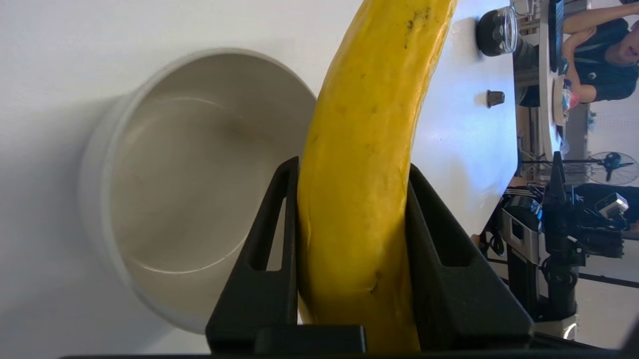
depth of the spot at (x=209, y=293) 16.6 centimetres
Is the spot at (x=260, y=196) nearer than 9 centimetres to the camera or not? no
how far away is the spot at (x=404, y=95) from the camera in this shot 8.4 centimetres
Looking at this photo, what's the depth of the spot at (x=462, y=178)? 50.5 centimetres
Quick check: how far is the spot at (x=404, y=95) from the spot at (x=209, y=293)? 14.0 centimetres
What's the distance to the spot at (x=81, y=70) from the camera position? 14.0 centimetres
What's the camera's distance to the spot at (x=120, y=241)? 14.8 centimetres
